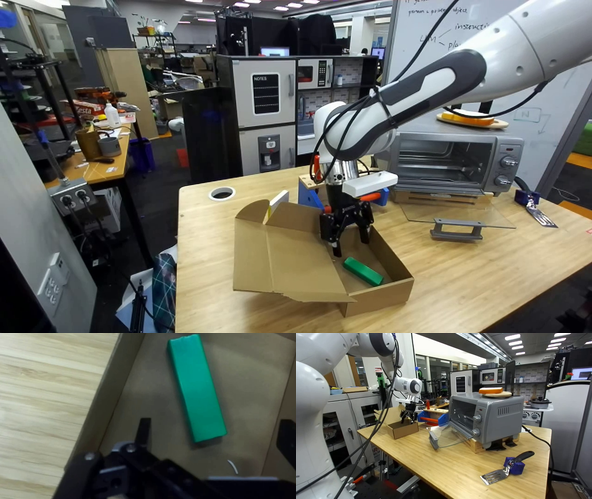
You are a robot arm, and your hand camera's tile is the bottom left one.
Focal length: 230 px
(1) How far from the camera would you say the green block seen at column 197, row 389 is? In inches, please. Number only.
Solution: 7.6
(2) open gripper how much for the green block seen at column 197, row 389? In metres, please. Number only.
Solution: 0.029
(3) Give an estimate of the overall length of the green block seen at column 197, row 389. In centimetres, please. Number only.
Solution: 8.9
